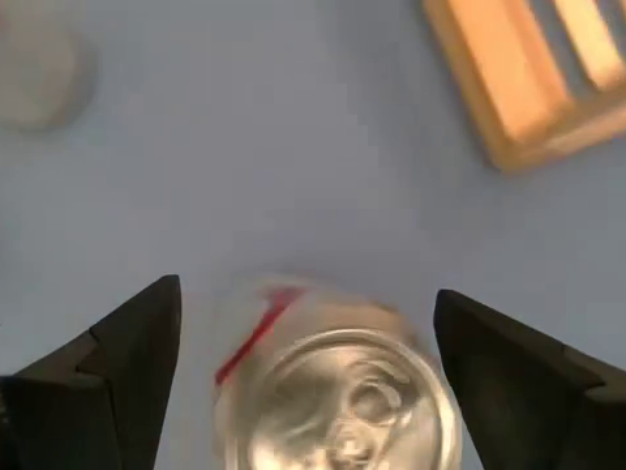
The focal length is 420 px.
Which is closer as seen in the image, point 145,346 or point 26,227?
point 145,346

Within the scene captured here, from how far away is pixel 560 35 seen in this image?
19.9 cm

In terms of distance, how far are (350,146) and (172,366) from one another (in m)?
0.146

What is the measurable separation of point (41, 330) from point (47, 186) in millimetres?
78

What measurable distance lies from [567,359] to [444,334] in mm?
30

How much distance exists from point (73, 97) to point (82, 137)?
0.075 feet

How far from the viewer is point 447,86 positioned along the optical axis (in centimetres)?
20.6

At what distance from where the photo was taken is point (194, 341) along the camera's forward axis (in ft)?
0.687

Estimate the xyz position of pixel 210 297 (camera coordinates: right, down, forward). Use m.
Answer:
(-0.052, 0.031, 0.210)

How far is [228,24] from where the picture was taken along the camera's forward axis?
21.2 cm

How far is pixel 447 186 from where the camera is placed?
0.678ft

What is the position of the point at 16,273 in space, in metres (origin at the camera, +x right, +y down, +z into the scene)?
(-0.161, 0.021, 0.216)

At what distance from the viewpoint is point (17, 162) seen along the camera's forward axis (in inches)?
8.56

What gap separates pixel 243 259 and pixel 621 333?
0.178 meters

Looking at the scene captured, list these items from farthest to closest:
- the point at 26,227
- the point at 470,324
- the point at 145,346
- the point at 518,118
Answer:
1. the point at 26,227
2. the point at 518,118
3. the point at 470,324
4. the point at 145,346

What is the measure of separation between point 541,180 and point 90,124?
228 mm

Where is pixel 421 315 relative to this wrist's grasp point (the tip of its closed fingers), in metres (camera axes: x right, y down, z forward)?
(0.050, 0.020, 0.097)

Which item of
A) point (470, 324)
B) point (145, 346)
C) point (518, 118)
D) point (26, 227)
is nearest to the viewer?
point (145, 346)

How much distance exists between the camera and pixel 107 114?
215mm

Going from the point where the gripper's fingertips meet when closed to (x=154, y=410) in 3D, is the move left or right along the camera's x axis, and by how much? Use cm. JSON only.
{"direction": "left", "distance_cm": 3.3}

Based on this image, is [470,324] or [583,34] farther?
[583,34]

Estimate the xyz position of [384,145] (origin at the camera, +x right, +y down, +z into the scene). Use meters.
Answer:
(0.034, -0.043, 0.208)

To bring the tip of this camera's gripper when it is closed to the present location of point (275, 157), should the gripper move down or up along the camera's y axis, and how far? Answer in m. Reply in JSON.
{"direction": "up", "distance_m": 0.057}

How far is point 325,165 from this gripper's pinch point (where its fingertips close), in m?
0.113

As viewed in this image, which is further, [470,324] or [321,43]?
[321,43]

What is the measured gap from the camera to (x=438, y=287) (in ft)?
0.677

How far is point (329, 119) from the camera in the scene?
0.209 metres
